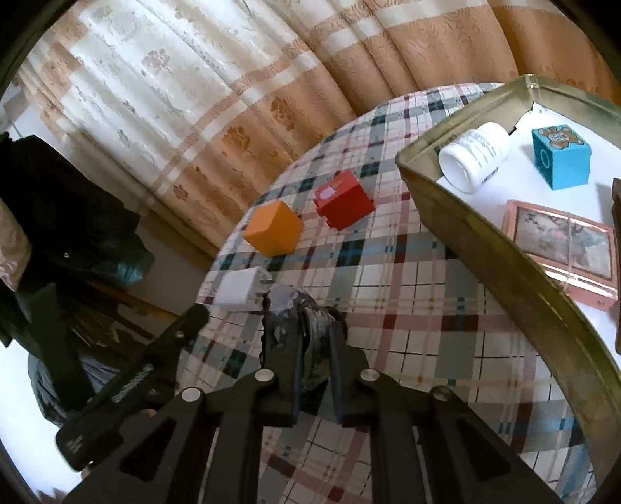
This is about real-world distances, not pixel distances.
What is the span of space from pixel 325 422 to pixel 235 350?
0.109 metres

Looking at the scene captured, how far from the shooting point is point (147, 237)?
1.081 m

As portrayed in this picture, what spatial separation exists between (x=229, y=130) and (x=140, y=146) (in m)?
0.427

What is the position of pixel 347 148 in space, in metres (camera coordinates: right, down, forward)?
(0.044, -0.153, 0.278)

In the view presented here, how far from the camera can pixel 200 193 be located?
80.1cm

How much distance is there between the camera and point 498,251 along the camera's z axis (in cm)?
7.3

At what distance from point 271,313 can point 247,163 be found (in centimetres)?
56.5

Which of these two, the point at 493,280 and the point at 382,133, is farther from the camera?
the point at 382,133

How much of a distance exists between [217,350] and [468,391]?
0.207 metres

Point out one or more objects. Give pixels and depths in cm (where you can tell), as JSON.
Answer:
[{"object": "pink framed box", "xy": [563, 248]}, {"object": "blue cube", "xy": [561, 159]}, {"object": "white bottle", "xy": [474, 155], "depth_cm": 11.0}, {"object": "brass-coloured tin tray", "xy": [466, 233], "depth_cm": 9.4}]

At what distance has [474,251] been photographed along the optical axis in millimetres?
96

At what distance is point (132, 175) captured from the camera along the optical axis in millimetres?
713

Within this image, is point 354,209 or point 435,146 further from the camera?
point 354,209

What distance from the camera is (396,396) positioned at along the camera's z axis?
0.064 meters

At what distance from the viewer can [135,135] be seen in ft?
1.872

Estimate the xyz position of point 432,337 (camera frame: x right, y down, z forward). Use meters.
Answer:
(0.064, 0.038, 0.114)

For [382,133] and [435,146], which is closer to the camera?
[435,146]

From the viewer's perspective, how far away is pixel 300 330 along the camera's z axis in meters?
0.109
